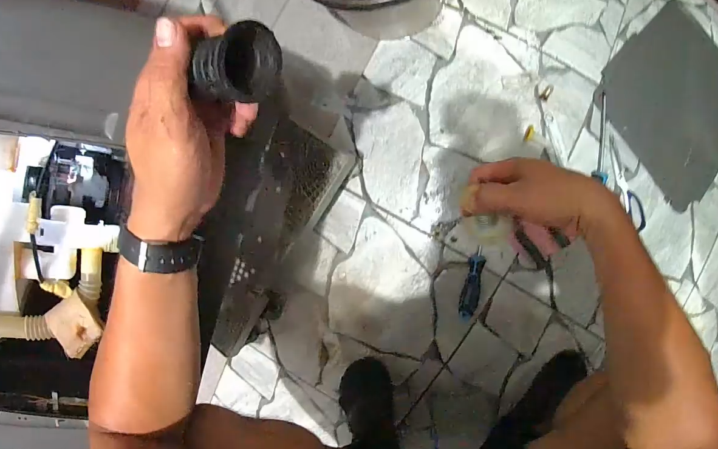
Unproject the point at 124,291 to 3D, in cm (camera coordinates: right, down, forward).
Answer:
(-16.6, 4.7, 22.4)

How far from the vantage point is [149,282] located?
227 mm

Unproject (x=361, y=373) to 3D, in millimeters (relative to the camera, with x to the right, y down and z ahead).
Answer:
(6, 298, 709)

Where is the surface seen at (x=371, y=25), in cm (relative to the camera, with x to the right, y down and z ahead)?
(2.6, -37.0, 62.4)

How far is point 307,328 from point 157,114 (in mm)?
620

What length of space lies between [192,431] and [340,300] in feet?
1.361

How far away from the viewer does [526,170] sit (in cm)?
30.8

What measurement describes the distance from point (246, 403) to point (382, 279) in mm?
451

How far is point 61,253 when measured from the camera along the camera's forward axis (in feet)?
1.087

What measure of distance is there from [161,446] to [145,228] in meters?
0.219

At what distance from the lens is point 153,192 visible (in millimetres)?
197

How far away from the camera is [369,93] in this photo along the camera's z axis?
652mm

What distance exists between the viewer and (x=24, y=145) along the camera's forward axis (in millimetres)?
318

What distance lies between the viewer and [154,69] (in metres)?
0.169

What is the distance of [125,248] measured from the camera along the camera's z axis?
0.708ft

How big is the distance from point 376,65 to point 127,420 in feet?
2.138

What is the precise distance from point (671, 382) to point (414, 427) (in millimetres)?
602

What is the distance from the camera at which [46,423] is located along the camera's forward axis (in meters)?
0.262
